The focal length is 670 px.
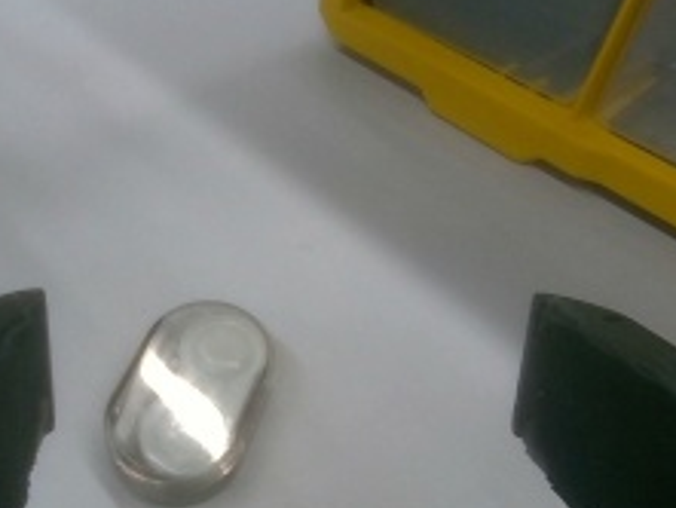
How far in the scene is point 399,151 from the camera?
0.301 meters

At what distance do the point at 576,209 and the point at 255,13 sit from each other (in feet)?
0.651

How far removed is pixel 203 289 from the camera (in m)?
0.236

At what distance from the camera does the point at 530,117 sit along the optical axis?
29.0 cm

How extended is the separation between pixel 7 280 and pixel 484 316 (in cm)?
17.2

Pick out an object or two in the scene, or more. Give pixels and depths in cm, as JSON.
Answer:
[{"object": "case", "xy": [191, 399], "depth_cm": 18.5}]

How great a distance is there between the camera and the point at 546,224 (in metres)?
0.281

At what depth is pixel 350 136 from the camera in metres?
0.306

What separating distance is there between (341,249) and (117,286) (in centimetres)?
8.5

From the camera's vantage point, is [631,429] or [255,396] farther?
[255,396]

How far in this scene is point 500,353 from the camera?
0.234 m

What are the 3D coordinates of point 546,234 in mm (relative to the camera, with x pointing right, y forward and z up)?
(79, 277, 7)

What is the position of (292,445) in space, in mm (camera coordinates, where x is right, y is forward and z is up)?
(-14, 200, -58)

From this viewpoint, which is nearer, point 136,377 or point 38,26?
point 136,377

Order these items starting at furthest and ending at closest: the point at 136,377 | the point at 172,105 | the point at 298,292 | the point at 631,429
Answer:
1. the point at 172,105
2. the point at 298,292
3. the point at 136,377
4. the point at 631,429

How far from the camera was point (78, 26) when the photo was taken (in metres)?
0.344

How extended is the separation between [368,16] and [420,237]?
125 mm

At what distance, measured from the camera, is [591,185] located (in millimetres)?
300
